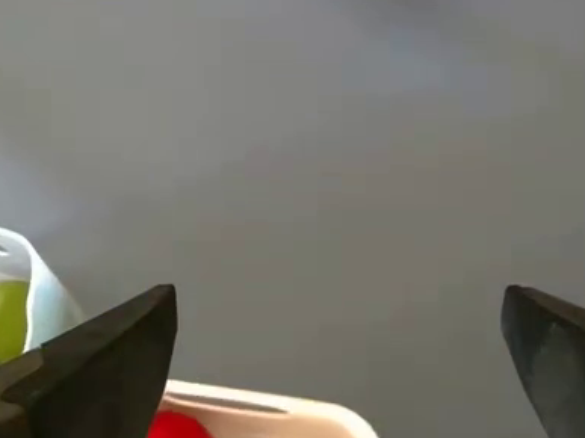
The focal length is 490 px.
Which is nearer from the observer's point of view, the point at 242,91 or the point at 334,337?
the point at 334,337

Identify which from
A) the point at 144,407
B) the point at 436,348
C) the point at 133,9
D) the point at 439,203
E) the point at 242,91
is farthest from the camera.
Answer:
the point at 133,9

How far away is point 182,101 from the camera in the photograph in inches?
14.72

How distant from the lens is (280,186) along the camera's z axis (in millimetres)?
335

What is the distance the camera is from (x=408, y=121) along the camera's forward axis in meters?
0.354

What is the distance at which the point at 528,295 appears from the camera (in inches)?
3.85

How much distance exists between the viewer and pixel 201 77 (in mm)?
384

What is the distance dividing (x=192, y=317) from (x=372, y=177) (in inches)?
5.90

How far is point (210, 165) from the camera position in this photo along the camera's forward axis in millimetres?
346

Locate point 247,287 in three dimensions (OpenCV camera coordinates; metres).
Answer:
(-0.028, 0.043, 0.304)

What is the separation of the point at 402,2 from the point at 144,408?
16.11 inches

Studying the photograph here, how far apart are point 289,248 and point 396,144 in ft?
0.357

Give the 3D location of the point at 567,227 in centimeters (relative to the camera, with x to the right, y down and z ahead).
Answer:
(17.6, 0.5, 31.0)

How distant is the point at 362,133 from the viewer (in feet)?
1.153

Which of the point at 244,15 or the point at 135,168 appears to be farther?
the point at 244,15

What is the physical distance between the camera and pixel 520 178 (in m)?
0.327

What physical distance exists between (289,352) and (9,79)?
0.318 meters

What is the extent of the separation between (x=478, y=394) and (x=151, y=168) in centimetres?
25.5

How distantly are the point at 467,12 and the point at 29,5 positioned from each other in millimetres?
383

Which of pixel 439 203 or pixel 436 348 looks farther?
pixel 439 203

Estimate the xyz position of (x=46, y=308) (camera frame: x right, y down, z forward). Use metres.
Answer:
(-0.118, 0.043, 0.235)

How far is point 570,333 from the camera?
0.271 ft

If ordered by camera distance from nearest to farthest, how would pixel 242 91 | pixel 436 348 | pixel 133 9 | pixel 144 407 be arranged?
pixel 144 407, pixel 436 348, pixel 242 91, pixel 133 9
